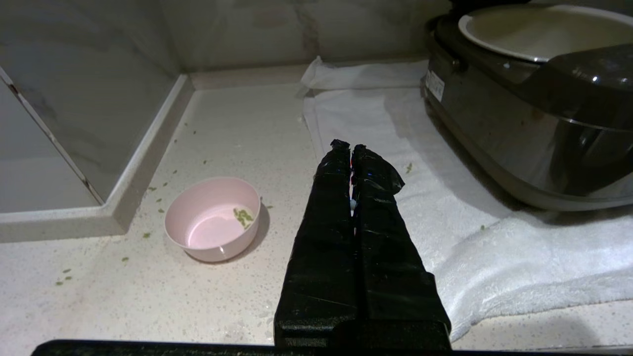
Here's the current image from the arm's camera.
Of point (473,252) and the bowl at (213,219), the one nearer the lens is point (473,252).
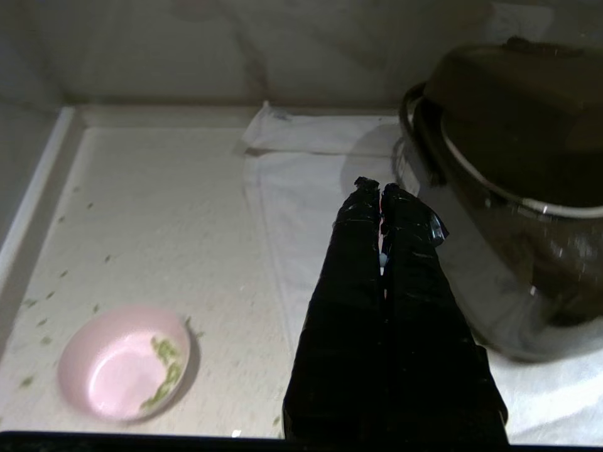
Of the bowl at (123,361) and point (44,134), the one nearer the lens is the bowl at (123,361).
